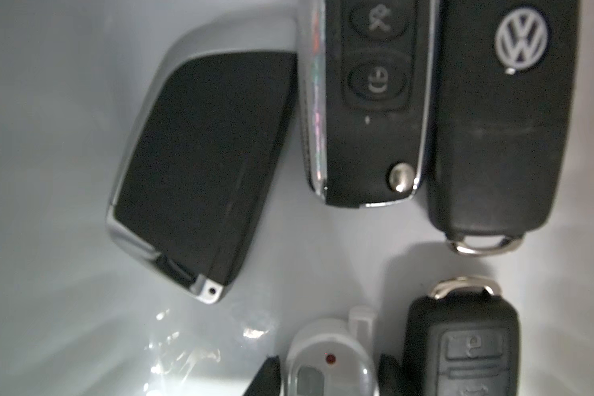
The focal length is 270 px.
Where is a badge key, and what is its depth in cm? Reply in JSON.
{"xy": [503, 114], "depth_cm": 6.6}
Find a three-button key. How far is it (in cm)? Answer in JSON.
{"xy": [461, 376], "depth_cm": 7.9}
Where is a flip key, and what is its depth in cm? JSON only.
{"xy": [366, 89], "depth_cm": 6.6}
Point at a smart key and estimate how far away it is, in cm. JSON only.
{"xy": [204, 172], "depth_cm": 7.4}
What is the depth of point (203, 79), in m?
0.070
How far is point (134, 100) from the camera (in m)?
0.082
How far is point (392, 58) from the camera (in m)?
0.064
